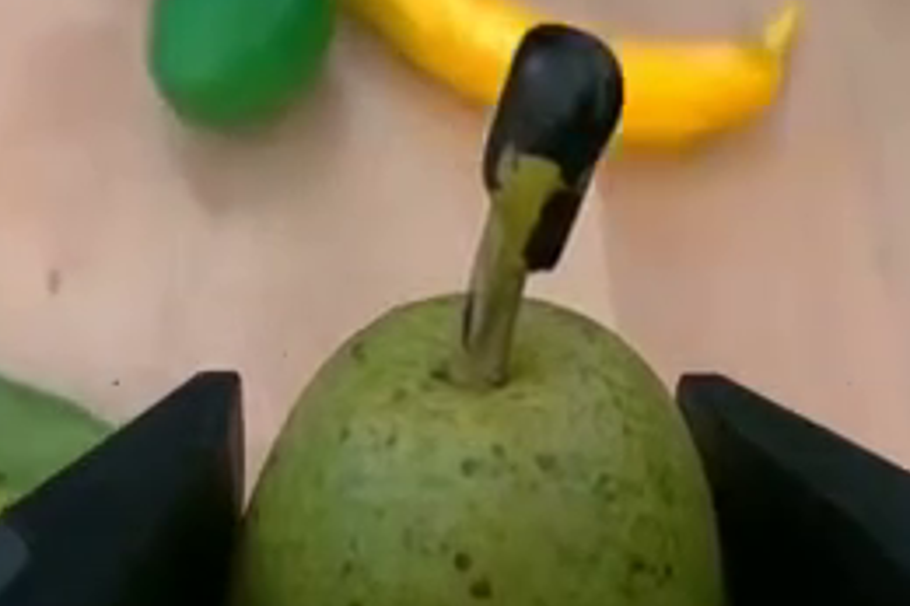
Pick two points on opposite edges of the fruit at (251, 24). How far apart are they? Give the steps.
Physical size ≈ 6.5 cm
Edge pixels: (152, 24), (330, 24)
Size in pixels = 330 − 152 = 178 px
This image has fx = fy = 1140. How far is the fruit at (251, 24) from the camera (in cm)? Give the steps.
Depth = focal length × physical size ÷ size in pixels = 1140 × 6.5 ÷ 178 = 41.6 cm
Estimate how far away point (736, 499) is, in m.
0.09
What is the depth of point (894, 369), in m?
0.37
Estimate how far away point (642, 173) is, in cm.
42.2
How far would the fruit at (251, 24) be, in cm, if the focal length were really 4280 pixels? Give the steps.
Depth = focal length × physical size ÷ size in pixels = 4280 × 6.5 ÷ 178 = 156.3 cm
